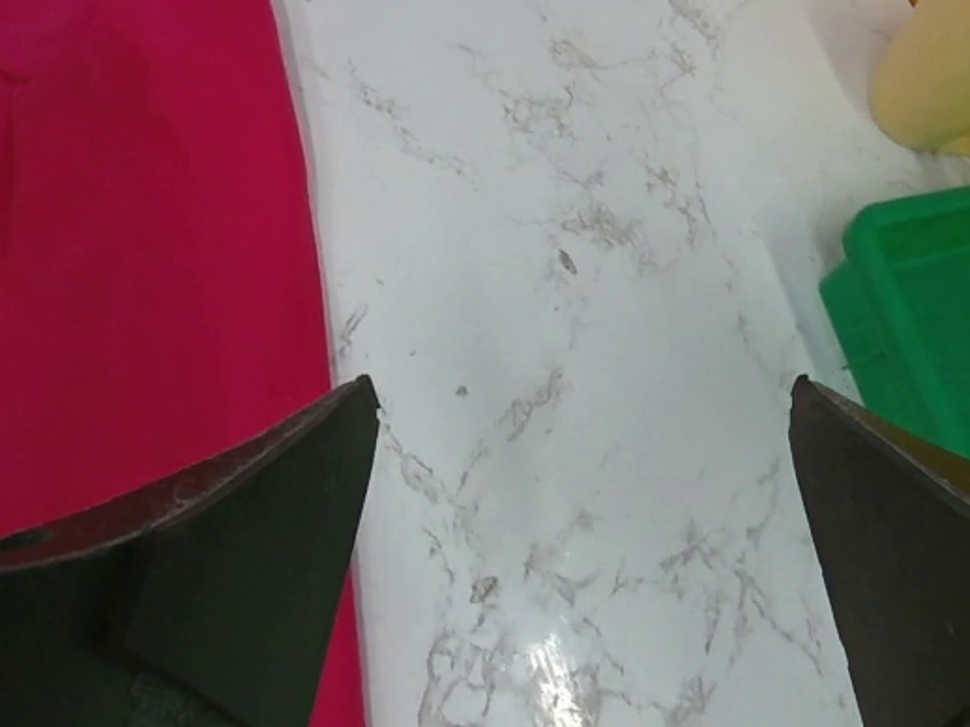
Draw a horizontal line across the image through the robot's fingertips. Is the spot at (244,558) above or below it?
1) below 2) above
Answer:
1)
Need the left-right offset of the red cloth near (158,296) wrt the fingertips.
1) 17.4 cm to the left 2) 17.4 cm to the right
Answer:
1)
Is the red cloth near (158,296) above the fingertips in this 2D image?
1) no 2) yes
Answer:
2)
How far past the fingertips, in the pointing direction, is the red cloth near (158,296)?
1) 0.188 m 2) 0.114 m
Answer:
2)
